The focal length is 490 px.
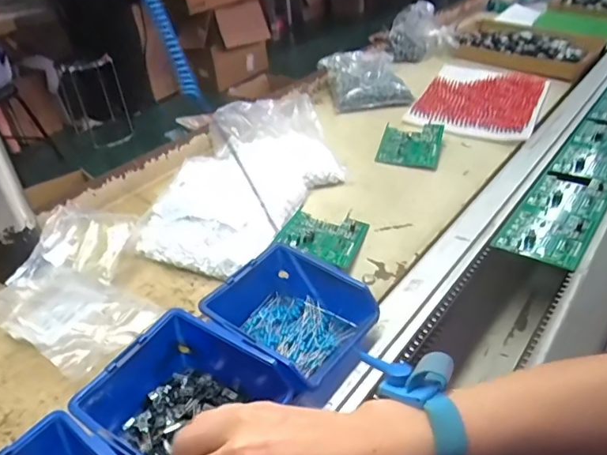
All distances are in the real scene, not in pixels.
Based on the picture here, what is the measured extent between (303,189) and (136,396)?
0.36 m

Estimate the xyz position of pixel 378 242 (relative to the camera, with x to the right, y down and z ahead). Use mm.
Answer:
(95, 18, 620)

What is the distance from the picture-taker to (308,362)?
0.46 m

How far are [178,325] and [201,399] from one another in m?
0.07

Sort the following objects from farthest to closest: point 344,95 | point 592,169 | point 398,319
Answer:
point 344,95 → point 592,169 → point 398,319

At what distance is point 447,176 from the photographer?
0.75m

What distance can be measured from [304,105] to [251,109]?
109mm

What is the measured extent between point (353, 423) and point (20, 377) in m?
0.34

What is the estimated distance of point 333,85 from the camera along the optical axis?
38.45 inches

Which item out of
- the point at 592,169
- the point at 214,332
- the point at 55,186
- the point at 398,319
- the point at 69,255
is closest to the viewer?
the point at 214,332

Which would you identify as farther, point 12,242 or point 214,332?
point 12,242

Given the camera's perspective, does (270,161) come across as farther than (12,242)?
Yes

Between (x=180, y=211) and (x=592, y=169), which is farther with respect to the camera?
(x=592, y=169)

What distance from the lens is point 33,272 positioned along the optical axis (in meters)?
0.54

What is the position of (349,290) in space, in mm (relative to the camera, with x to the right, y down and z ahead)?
(45, 61, 478)

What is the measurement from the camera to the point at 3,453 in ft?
1.11

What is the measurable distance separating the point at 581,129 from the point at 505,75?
0.847 ft

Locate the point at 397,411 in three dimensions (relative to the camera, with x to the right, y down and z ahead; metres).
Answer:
(0.056, 0.110, 0.293)

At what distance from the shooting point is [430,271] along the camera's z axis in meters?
0.55

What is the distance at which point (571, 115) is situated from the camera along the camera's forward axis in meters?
0.82

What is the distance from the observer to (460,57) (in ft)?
3.64

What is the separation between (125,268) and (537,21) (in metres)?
1.07

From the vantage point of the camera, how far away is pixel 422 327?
1.616 ft
